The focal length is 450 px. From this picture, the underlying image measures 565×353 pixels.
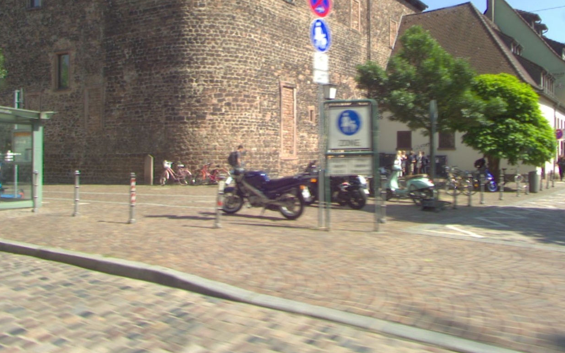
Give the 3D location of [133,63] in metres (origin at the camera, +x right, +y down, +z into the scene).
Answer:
(-7.52, -5.50, 22.47)

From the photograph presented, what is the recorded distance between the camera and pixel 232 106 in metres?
21.6

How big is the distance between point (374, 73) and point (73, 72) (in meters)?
17.4

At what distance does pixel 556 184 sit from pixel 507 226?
21.6 m

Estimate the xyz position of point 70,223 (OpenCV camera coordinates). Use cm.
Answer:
(-388, 82, 829)

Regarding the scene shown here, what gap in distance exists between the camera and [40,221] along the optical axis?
27.9ft

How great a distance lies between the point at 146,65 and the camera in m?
22.2

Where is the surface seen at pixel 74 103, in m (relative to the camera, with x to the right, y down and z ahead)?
(-11.40, -3.88, 24.40)

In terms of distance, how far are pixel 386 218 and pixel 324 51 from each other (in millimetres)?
3767

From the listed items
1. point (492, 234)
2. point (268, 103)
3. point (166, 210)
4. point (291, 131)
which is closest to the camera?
point (492, 234)

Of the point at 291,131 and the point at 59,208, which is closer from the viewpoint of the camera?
the point at 59,208

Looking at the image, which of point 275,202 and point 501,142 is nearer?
point 275,202

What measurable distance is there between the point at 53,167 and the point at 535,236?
24407mm

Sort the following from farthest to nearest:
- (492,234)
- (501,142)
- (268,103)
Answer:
(268,103) > (501,142) > (492,234)

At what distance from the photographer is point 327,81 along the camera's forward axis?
8.27m

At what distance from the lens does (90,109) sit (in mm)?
23869

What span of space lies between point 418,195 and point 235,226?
6758mm

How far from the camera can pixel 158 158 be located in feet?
71.8

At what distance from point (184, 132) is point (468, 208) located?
43.7 ft

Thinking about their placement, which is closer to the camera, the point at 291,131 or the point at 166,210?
the point at 166,210

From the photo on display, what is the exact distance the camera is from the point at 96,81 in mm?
23658

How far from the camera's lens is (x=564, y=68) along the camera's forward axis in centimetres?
3671

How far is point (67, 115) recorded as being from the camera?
24.7m
